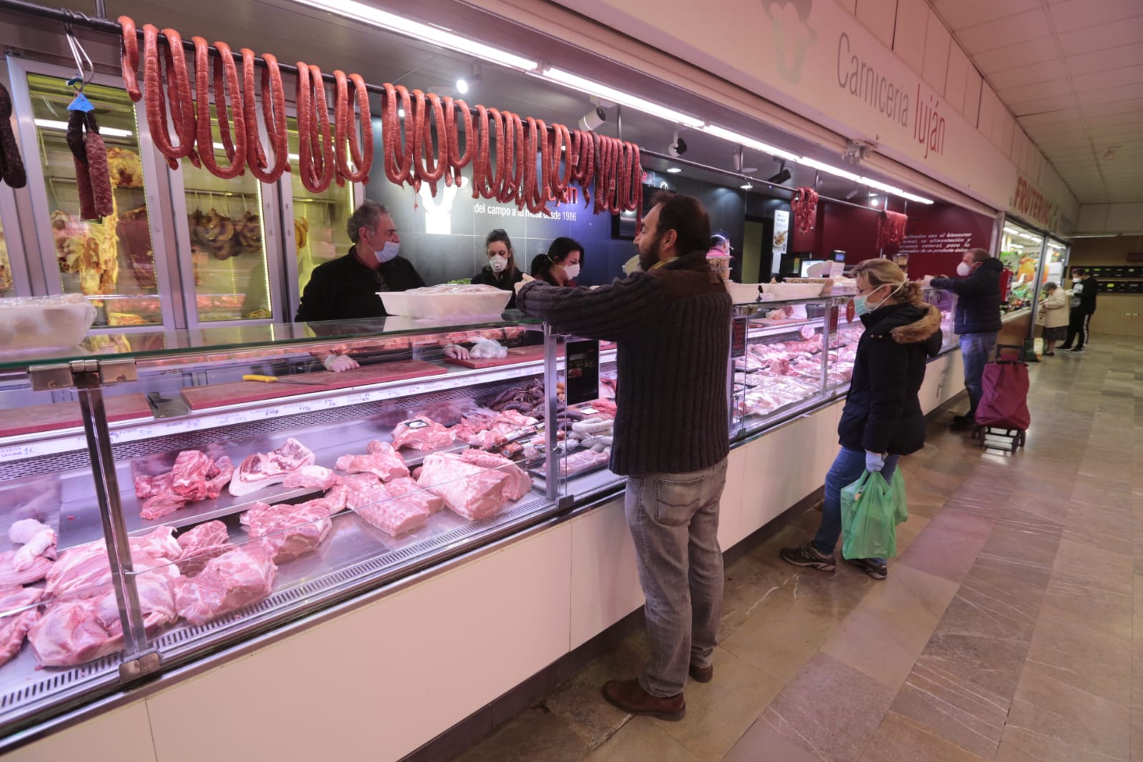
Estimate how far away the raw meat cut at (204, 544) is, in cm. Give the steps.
Edge pixels: (177, 562), (228, 534)
True size ≈ 18.4 cm
Apparent size = sqrt((228 - 177)^2 + (562 - 534)^2) = 58 px
Focal length ≈ 550 px
Distance from the camera = focal length * true size / apparent size = 550 * 18.4 / 58 = 174.5 cm
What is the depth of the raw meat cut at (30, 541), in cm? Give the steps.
Edge pixels: (24, 519), (24, 570)
True size ≈ 15.5 cm
Apparent size = 570 - 519 = 51 px
Distance from the camera = focal length * true size / apparent size = 550 * 15.5 / 51 = 167.2 cm
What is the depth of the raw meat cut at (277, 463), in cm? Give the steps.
Edge pixels: (228, 491), (314, 453)
True size ≈ 36.9 cm
Apparent size = sqrt((314 - 228)^2 + (491 - 453)^2) = 94 px
Distance from the camera = focal length * true size / apparent size = 550 * 36.9 / 94 = 215.9 cm
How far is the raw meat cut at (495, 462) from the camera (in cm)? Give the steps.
Edge pixels: (466, 449), (520, 498)
True size ≈ 31.6 cm
Apparent size = sqrt((520 - 466)^2 + (498 - 449)^2) = 73 px
Distance from the camera = focal length * true size / apparent size = 550 * 31.6 / 73 = 238.1 cm
